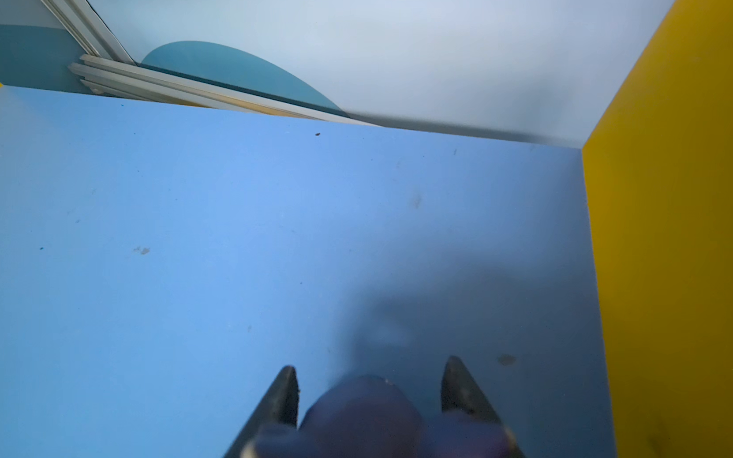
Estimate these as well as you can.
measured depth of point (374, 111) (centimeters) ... 29
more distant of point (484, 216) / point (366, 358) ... point (484, 216)
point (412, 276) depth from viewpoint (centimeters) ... 14
